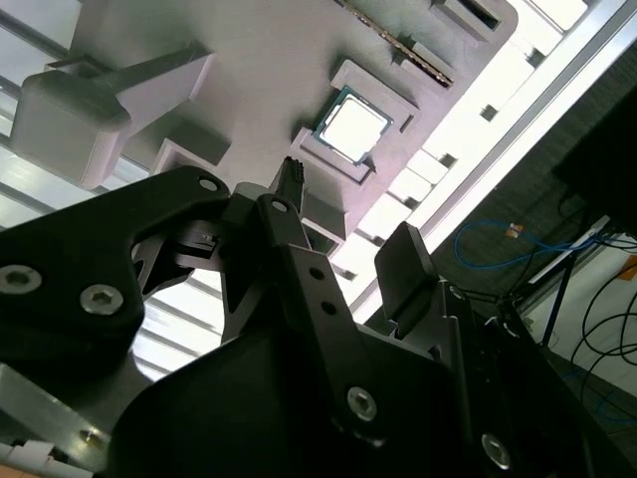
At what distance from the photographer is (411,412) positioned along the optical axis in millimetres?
74

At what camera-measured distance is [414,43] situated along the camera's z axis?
0.213 m

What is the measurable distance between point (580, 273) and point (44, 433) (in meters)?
1.399

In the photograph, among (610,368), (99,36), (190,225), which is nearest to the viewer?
(190,225)

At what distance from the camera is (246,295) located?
0.340 ft

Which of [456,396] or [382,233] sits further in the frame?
[382,233]

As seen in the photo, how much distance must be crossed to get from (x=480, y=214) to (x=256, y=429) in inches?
51.34

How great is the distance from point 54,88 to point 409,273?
128 mm

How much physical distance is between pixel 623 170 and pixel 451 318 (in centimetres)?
121.2

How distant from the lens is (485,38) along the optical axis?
0.692 feet

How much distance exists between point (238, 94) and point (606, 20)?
0.225m

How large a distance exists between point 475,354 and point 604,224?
1098 mm

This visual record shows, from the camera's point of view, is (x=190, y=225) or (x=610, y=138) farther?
(x=610, y=138)

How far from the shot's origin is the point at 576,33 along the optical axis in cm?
23.4

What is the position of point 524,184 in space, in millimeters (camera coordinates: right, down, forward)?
(629, -155, 1192)

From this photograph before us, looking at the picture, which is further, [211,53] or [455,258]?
[455,258]

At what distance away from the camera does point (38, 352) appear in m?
0.060

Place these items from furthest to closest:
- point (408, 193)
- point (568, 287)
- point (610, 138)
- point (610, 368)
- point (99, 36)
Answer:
1. point (610, 368)
2. point (568, 287)
3. point (610, 138)
4. point (408, 193)
5. point (99, 36)

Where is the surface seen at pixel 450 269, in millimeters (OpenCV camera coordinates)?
(460, 116, 1362)

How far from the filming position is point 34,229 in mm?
73

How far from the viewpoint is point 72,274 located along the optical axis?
0.224 feet

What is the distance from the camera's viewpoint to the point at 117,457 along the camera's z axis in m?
0.051

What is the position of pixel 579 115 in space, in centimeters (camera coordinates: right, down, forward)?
(72.6, -33.4, 107.9)
